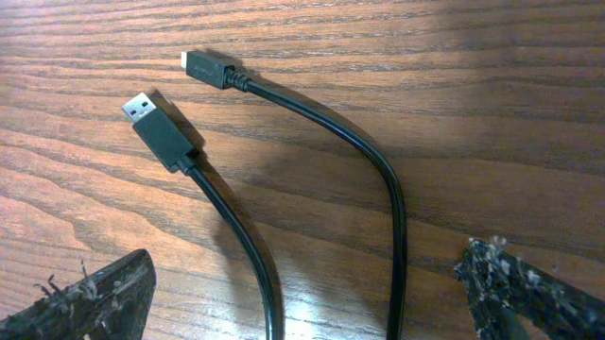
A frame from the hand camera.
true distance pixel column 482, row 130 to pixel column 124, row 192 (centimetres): 14.9
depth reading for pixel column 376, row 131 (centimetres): 11.1
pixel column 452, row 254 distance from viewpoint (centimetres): 9.9
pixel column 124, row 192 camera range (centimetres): 14.1
